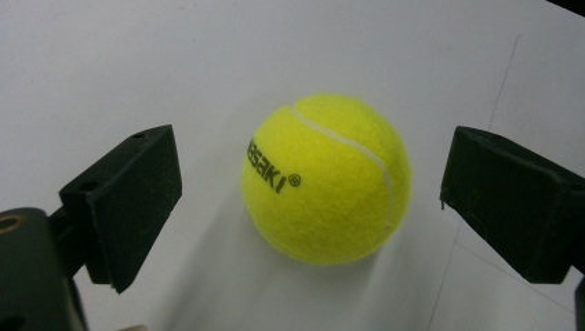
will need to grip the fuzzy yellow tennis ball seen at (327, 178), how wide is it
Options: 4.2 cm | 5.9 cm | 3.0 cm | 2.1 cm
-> 5.9 cm
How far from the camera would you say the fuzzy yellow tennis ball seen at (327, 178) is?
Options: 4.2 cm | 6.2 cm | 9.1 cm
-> 9.1 cm
